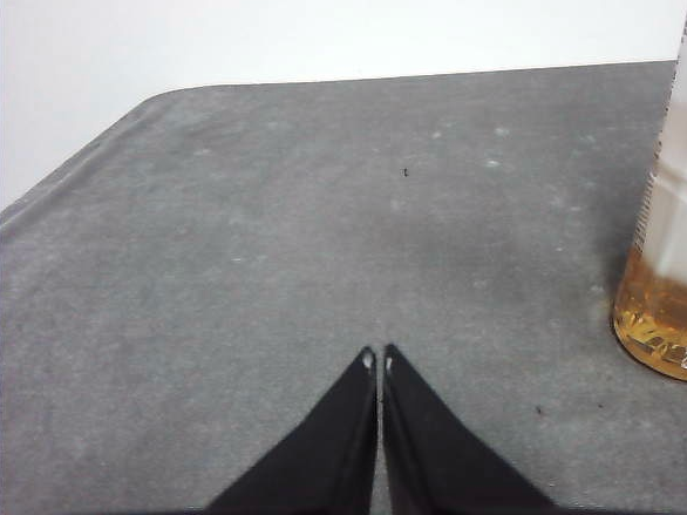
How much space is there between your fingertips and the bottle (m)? 0.174 m
